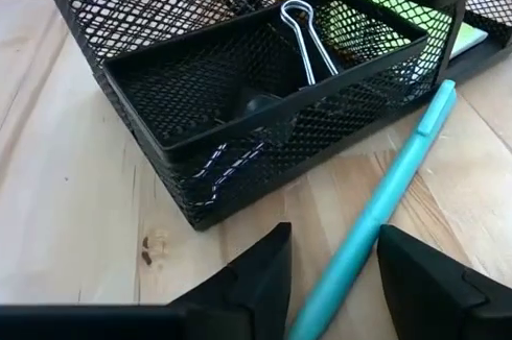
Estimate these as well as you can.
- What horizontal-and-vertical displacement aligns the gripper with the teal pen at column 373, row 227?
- 11 mm to the right and 5 mm up to line up with the teal pen at column 373, row 227.
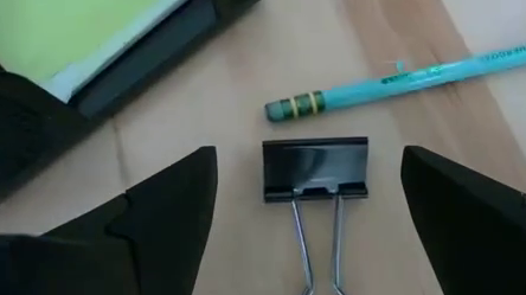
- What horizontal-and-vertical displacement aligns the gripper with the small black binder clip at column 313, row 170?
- 1 mm to the right and 9 mm down to line up with the small black binder clip at column 313, row 170.
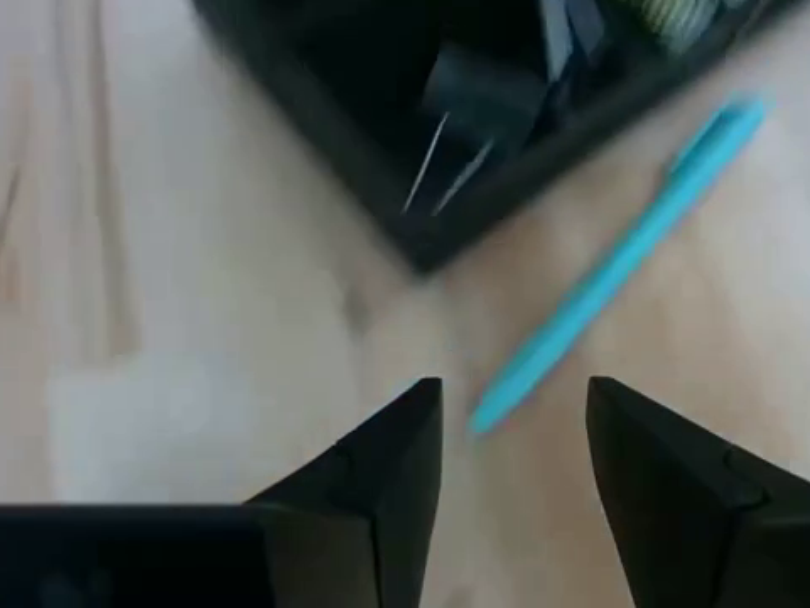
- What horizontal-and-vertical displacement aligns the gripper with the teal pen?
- 28 mm to the right and 12 mm up to line up with the teal pen.
